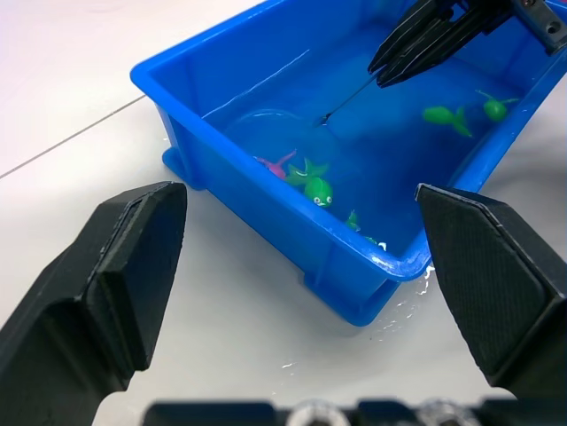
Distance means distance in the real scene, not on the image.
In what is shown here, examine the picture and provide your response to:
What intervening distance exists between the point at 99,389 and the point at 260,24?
0.850ft

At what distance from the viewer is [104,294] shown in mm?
58

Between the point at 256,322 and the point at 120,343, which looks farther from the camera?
the point at 256,322

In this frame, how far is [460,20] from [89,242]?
23.8 cm

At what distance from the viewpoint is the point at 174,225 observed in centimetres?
8.6

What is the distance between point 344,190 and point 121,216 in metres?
0.195

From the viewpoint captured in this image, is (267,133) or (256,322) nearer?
(256,322)

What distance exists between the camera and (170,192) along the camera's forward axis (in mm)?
84

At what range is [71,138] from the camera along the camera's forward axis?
295mm

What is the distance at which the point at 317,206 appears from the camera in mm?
154

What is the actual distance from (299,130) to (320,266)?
12.9 cm

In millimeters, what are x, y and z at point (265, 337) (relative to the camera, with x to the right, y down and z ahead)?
(-9, 74, 204)

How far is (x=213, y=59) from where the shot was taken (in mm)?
245

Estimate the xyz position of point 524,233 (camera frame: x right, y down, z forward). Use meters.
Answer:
(0.047, 0.004, 0.066)

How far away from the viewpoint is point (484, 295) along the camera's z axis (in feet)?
0.229

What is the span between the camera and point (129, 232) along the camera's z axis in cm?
6.4

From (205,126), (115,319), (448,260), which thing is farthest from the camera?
(205,126)

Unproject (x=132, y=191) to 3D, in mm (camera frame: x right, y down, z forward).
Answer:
(-35, -5, 82)

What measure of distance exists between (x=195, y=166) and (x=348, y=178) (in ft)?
0.355

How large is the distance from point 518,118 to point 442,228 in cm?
16.2

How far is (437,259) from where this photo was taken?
8.9cm

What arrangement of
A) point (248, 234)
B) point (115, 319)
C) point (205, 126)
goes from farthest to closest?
point (248, 234) → point (205, 126) → point (115, 319)

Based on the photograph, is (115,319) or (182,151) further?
(182,151)
